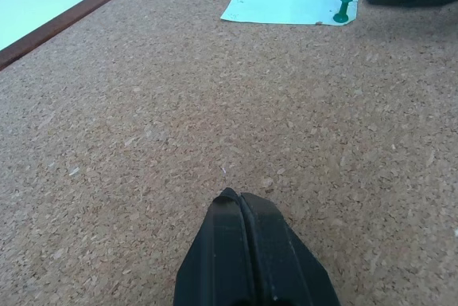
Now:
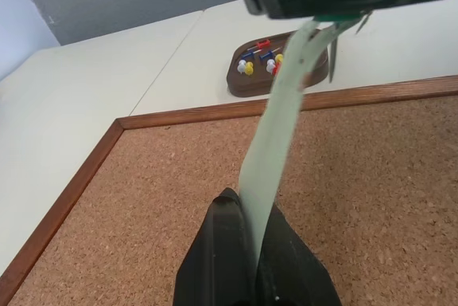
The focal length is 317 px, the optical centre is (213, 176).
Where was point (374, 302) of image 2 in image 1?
[345, 79]
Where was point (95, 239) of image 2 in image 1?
[138, 10]
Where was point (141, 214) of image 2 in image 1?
[182, 2]
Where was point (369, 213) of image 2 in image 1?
[376, 33]
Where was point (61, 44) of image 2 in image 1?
out of view
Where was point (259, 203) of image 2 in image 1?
moved
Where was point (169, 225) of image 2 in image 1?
[203, 12]
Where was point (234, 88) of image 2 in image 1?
out of view
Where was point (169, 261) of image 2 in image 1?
[193, 31]
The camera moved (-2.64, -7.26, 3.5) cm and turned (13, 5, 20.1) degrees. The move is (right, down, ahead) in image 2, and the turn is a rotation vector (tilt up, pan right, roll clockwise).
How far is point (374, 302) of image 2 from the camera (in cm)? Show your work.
Same point in image 1: (345, 79)
Lens distortion: small
Without the rotation = (345, 79) rotated by (-13, -5, -20.1) degrees = (282, 123)
Disparity in y = 123 − 302 = -179 px
Pixels from centre = 123 − 176 = -53 px
Depth = (focal length × move down − pixels from centre × move ahead) / disparity = (317 × (-7.26) − (-53) × 3.5) / (-179) = (-2301.42 − (-185.5)) / (-179) = -2115.92 / (-179) = 11.8 cm
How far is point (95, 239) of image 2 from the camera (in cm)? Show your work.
Same point in image 1: (138, 10)
Lens distortion: small
Without the rotation = (138, 10) rotated by (-13, -5, -20.1) degrees = (77, 126)
Disparity in y = 126 − 239 = -113 px
Pixels from centre = 126 − 176 = -50 px
Depth = (focal length × move down − pixels from centre × move ahead) / disparity = (317 × (-7.26) − (-50) × 3.5) / (-113) = (-2301.42 − (-175)) / (-113) = -2126.42 / (-113) = 18.8 cm
